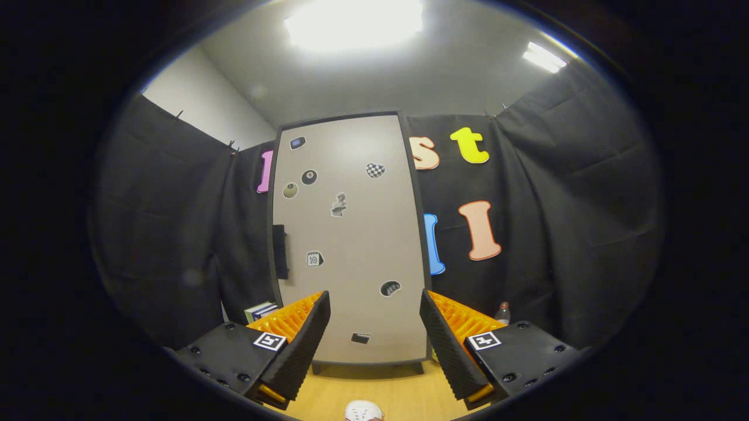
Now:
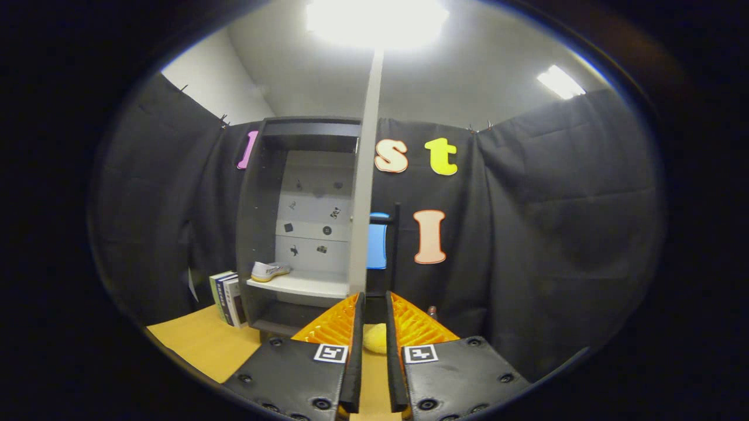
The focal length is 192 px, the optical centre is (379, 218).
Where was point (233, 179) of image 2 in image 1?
[255, 205]
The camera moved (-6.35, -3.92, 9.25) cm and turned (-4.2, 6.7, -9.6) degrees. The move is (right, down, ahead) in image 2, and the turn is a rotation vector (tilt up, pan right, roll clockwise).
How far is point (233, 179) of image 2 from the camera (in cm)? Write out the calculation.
In image 1: (255, 205)
Lens distortion: too large to triangulate
Depth by eye ≈ 78.8 cm
